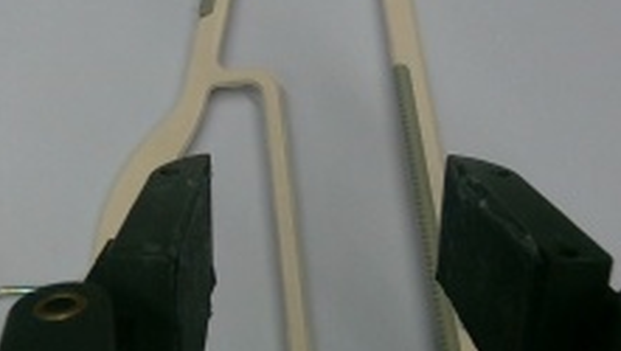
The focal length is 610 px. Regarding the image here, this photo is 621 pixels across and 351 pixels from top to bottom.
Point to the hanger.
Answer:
(282, 172)

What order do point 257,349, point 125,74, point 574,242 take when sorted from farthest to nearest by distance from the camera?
point 125,74 → point 257,349 → point 574,242

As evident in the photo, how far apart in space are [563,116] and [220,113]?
13.6 cm

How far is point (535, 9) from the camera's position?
0.864 feet

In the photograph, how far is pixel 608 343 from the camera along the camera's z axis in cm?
7.1

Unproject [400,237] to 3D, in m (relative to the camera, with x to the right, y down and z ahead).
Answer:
(0.032, 0.022, 0.224)

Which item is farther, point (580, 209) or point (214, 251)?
point (580, 209)

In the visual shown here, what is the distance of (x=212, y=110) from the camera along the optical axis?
0.756 feet

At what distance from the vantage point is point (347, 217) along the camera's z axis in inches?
8.81

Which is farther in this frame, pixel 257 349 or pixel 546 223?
pixel 257 349

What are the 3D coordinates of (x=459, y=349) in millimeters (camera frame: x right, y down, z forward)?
(51, 60, 213)

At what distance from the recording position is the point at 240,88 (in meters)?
0.235

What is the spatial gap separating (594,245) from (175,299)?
51mm

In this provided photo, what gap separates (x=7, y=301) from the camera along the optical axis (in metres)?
0.200

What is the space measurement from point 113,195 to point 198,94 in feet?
0.163

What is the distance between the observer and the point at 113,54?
0.233 m

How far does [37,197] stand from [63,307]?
0.160 metres

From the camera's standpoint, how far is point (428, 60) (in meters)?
0.249
